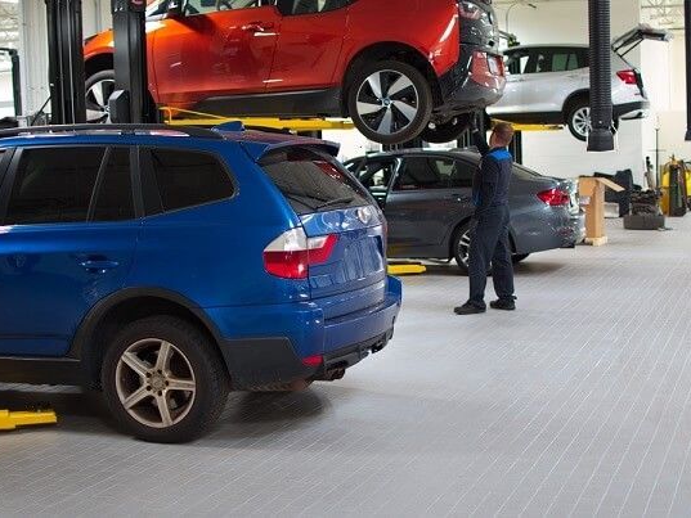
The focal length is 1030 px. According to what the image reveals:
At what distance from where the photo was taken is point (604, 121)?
11.7m

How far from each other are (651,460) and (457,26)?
4.76m

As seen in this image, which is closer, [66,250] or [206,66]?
[66,250]

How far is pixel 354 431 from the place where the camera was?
5.25 m

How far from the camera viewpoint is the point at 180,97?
30.1 ft

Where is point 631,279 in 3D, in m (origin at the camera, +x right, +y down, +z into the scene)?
(3.13, 0.23, 11.25)

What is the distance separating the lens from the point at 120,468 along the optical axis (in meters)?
4.67

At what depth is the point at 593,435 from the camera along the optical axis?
5.07 m

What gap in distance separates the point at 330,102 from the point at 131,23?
5.65 feet

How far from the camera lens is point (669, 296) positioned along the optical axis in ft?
32.5

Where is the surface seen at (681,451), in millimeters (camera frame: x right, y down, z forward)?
(1553, 892, 4742)

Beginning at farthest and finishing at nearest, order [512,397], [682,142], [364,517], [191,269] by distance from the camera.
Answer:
[682,142] > [512,397] > [191,269] > [364,517]

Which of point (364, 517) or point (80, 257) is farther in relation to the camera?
point (80, 257)

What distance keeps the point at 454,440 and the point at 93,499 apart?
5.76 ft

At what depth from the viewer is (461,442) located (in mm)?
4977

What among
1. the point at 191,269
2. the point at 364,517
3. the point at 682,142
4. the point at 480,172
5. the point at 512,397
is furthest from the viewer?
the point at 682,142

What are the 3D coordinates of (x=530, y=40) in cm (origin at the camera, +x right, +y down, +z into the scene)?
(443, -523, 2457)

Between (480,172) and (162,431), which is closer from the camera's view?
(162,431)

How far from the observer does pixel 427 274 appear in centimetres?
1203

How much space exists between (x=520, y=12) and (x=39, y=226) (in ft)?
69.4

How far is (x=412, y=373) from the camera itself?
6569mm

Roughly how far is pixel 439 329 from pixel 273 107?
2.41 meters

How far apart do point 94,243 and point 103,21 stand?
15109 millimetres
